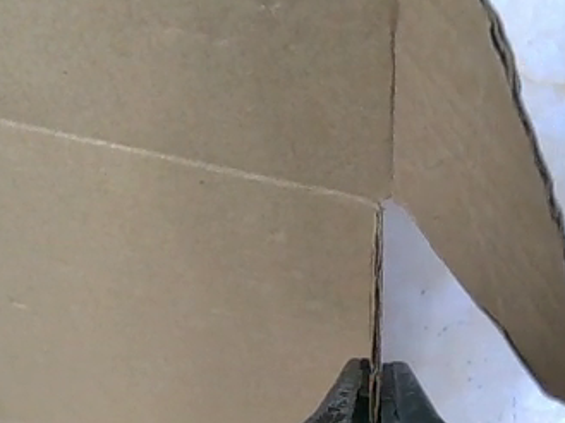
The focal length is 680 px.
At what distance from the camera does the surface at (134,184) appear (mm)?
173 mm
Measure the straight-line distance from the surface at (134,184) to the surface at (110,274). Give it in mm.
39 mm
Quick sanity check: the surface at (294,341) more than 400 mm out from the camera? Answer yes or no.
no
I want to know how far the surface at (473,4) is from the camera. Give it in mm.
113 mm
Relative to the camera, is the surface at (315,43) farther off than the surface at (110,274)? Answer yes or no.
no
